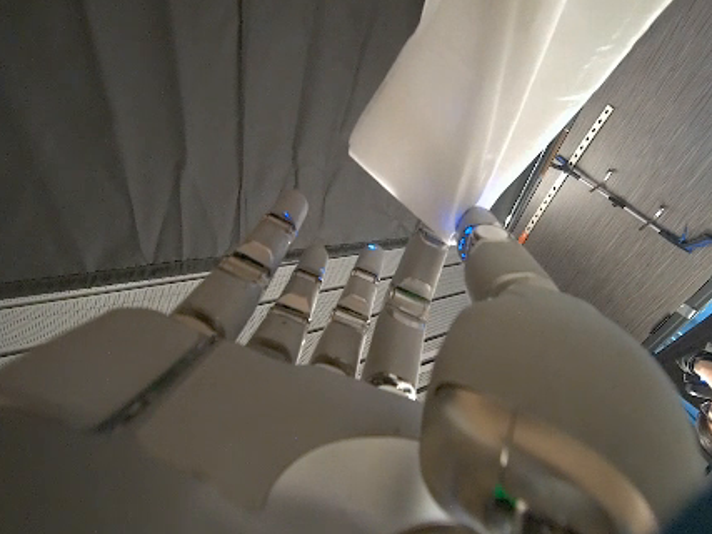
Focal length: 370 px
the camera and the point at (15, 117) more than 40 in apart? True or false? false
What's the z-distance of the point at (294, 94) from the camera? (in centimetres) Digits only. 60.7
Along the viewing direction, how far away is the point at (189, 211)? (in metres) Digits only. 0.655
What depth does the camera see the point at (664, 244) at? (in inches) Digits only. 64.4
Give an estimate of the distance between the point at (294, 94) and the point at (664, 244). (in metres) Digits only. 1.859
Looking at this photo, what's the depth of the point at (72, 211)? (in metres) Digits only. 0.581
